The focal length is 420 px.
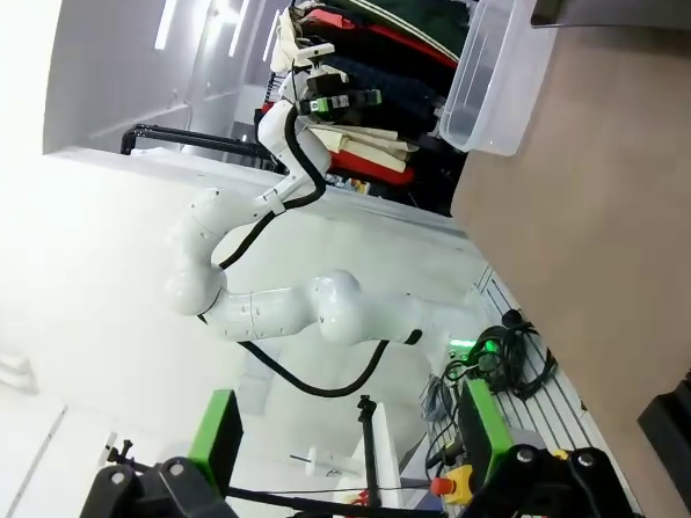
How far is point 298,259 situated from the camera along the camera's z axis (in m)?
2.021

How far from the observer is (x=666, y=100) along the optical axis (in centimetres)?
35.3

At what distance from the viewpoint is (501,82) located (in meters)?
0.621

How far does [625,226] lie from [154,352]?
2441mm

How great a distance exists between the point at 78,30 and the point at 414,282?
225.3cm

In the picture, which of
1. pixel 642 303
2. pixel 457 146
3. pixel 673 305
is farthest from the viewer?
pixel 457 146

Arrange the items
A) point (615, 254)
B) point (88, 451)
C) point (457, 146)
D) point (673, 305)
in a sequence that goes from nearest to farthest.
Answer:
1. point (673, 305)
2. point (615, 254)
3. point (457, 146)
4. point (88, 451)

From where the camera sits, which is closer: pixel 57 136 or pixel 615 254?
pixel 615 254

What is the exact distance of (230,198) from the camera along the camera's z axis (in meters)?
0.869

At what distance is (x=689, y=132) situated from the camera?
12.47 inches

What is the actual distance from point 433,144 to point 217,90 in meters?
3.835

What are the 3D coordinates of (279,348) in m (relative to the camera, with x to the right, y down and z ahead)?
(-0.359, 0.487, 2.232)

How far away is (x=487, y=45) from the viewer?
74.3 centimetres

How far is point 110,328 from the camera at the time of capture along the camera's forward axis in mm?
2197

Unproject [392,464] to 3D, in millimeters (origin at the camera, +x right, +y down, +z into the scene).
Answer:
(127, 550, 1026)

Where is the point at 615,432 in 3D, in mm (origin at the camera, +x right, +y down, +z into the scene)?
(280, 177, 342)

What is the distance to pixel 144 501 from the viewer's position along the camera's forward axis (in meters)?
0.094

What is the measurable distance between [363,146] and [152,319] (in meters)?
1.477

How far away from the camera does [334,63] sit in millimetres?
1701

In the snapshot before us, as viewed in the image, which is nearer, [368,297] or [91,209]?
[368,297]

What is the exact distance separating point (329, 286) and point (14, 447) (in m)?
2.720

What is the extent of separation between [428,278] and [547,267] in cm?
154.1

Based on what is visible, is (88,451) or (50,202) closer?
(50,202)
